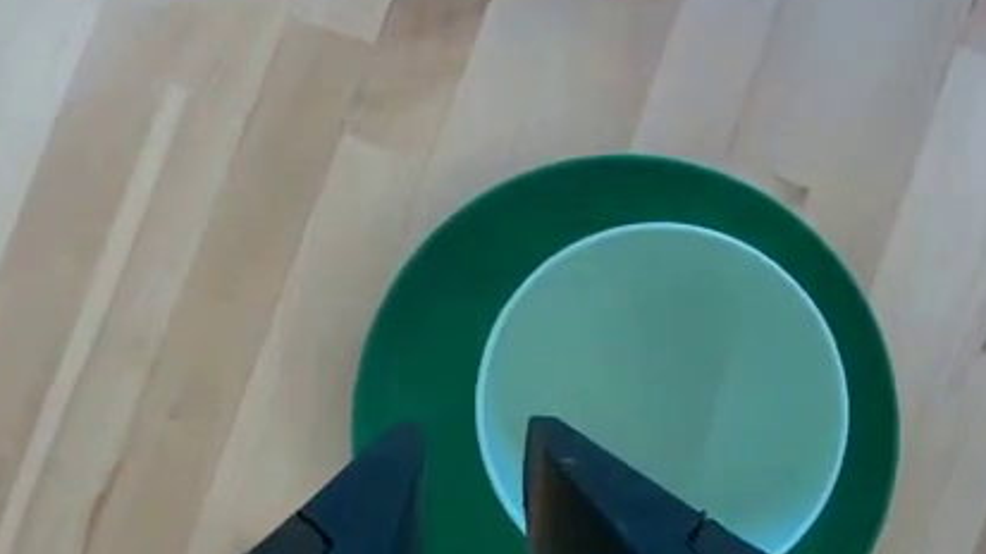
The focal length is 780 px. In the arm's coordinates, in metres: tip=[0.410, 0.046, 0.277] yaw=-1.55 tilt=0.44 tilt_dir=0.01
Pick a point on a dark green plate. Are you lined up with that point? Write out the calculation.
Dark green plate: at (581, 197)
Going straight down, the gripper lands at: (427, 415)
Gap right in the picture: about 0.073 m
Gap up in the picture: about 0.104 m
Picture right, in the arm's axes = (cos(yaw), sin(yaw)) = (cos(-1.55), sin(-1.55)) = (0.021, -1.000)
Picture up, in the arm's axes = (-sin(yaw), cos(yaw)) = (1.000, 0.021)
Move = gap right * picture right + gap up * picture up = 0.073 * (0.021, -1.000) + 0.104 * (1.000, 0.021) = (0.106, -0.071) m
Goal = tip + move = (0.410, 0.046) + (0.106, -0.071) = (0.516, -0.025) m
Distance to move = sqrt(0.106^2 + (-0.071)^2) = 0.128 m
Lined up (within 0.02 m)? 0.128 >= 0.02, so no
